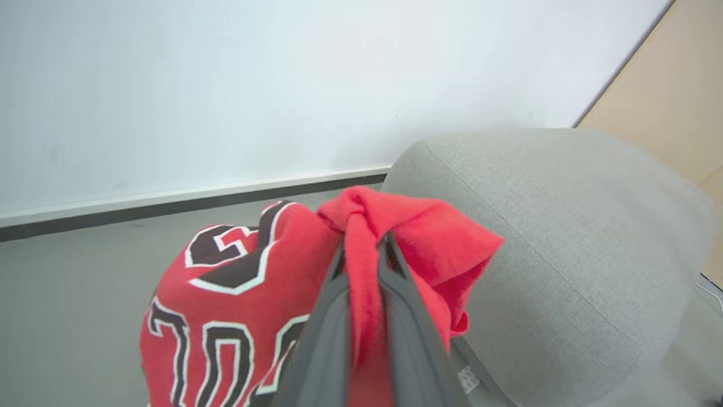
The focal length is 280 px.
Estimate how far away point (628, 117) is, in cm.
126.4
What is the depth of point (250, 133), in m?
0.627
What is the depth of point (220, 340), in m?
0.104
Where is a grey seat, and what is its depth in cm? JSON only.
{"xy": [564, 226], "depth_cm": 44.5}
